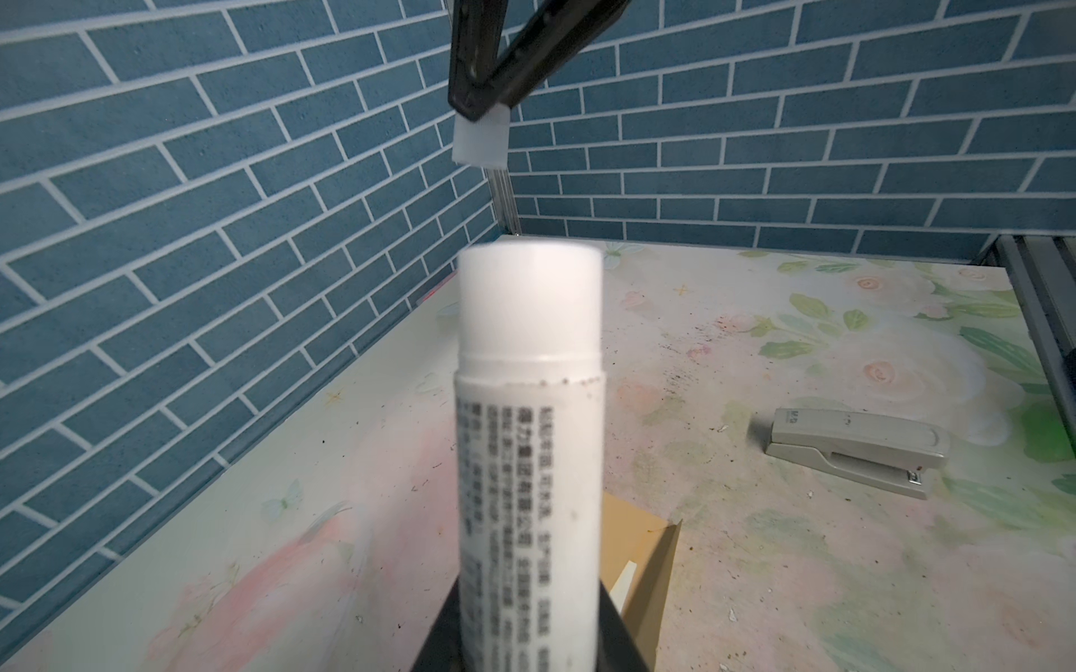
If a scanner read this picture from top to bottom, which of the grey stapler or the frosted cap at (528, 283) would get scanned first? the frosted cap
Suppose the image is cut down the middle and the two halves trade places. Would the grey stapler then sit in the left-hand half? yes
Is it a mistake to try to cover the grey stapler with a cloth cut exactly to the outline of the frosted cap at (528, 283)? yes
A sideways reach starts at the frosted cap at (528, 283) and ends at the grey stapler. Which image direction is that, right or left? right
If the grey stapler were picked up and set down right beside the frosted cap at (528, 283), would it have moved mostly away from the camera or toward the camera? toward the camera
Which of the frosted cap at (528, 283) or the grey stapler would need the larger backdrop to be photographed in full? the grey stapler
